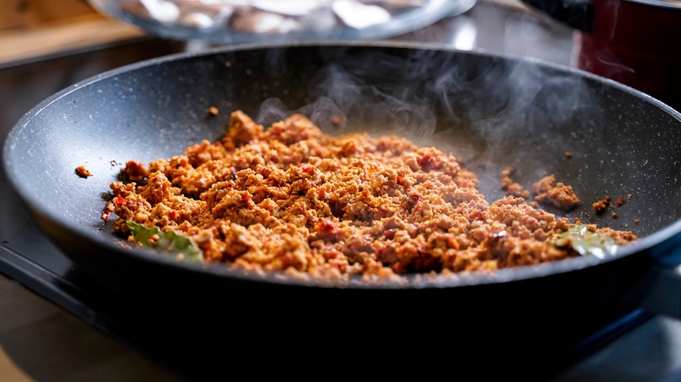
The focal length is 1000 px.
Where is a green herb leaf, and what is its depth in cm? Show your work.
Location: (166, 242)
Edge pixels: (127, 227), (202, 255)
Apparent size = sqrt((202 - 127)^2 + (255 - 227)^2) = 80 px
Real size ≈ 3.1 cm
Depth = focal length * real size / apparent size = 1000 * 3.1 / 80 = 38.8 cm
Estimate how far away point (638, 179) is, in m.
0.46
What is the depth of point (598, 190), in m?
0.48
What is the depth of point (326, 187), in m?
0.46
